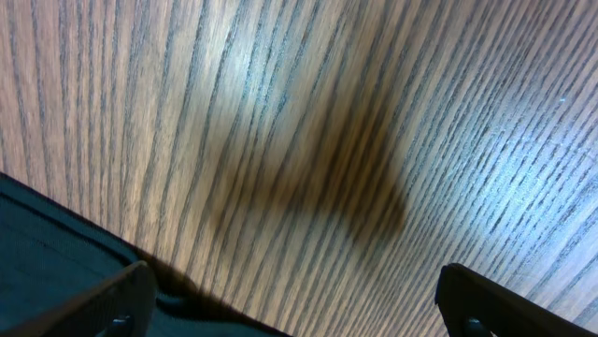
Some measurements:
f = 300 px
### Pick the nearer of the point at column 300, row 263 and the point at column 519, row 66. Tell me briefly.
Going with the point at column 519, row 66.

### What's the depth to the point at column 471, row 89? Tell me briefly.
0.096 metres or so.

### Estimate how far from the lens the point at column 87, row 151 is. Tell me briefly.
It's about 0.127 metres away.

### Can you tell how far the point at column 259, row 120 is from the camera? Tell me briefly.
Its depth is about 0.111 metres.

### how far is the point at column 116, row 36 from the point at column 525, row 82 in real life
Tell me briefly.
About 0.139 metres, straight-line.

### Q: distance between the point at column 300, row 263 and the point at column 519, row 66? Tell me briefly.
About 0.105 metres apart.

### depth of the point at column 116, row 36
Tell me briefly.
The depth is 0.108 metres.

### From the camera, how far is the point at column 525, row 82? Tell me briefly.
Depth: 0.093 metres.

